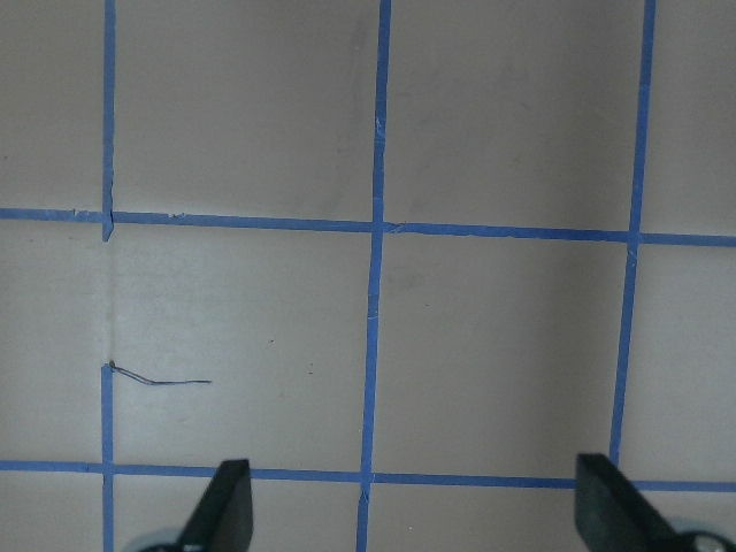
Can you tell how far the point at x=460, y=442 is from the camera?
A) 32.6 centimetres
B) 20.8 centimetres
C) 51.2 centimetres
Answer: C) 51.2 centimetres
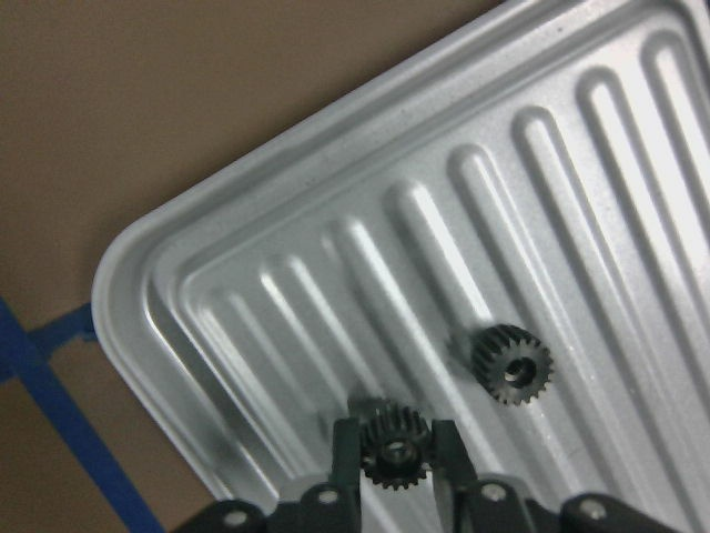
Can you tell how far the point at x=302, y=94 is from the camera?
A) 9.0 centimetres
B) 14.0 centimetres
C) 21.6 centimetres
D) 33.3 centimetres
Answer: B) 14.0 centimetres
